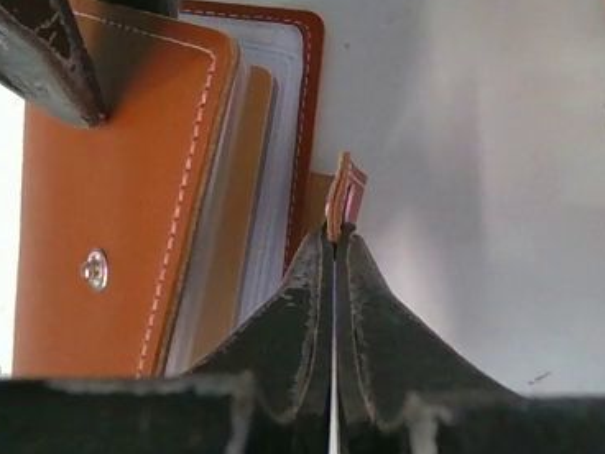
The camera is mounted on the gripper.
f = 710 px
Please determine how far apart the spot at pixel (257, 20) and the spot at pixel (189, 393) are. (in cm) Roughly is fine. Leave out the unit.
15

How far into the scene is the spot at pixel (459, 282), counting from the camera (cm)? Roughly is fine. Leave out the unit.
18

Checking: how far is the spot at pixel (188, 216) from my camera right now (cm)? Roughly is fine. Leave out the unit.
13

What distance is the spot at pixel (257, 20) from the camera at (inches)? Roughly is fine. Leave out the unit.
7

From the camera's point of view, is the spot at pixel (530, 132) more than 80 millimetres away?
Yes

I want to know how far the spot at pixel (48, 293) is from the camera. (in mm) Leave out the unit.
160

